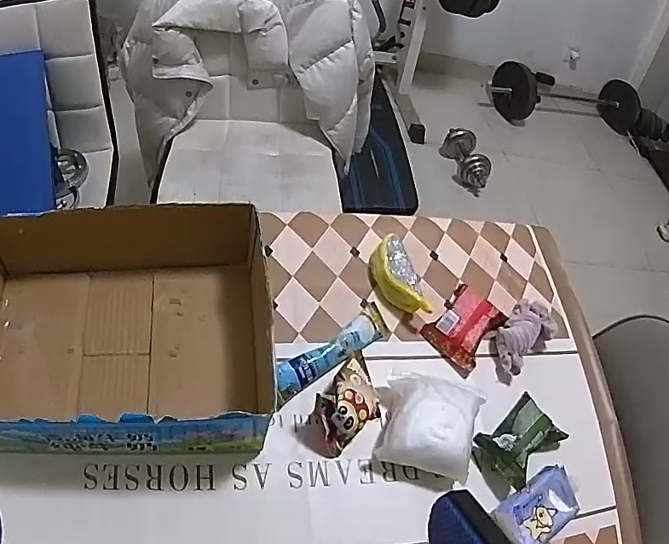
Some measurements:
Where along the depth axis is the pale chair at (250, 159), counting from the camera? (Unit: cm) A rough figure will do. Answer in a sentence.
The depth of the pale chair at (250, 159) is 122 cm.

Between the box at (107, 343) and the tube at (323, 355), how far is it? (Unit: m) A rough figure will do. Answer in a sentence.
Measured point to point, the tube at (323, 355) and the box at (107, 343) are 0.25 m apart.

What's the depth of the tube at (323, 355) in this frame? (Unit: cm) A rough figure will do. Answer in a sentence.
The tube at (323, 355) appears at a camera distance of 57 cm.

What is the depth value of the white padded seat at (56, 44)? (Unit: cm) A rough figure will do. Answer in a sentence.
Looking through the camera, the white padded seat at (56, 44) is about 95 cm away.

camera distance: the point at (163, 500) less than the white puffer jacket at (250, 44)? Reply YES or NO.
YES.

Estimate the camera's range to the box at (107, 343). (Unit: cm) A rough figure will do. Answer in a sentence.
From the lens, the box at (107, 343) is about 55 cm away.

